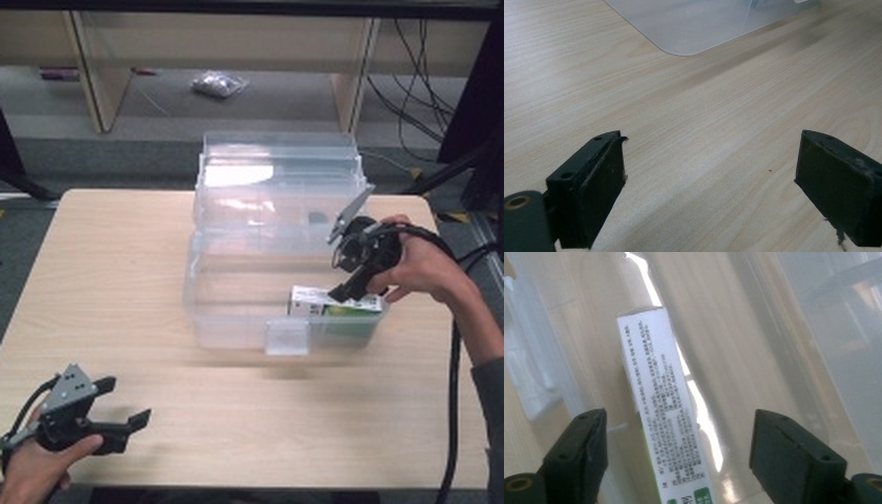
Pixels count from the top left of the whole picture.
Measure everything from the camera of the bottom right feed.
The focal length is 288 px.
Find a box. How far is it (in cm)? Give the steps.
Pixel: (664, 384)
Edge pixels: (648, 449), (698, 436)
Span in the image = sqrt((698 - 648)**2 + (449 - 436)**2) = 52 px
Real span ~ 2.7 cm
Distance from the camera = focal length * real span / span in the image = 288 * 2.7 / 52 = 15.0 cm
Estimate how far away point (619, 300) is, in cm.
24.9
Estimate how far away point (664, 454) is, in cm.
14.5
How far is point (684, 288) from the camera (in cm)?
25.4
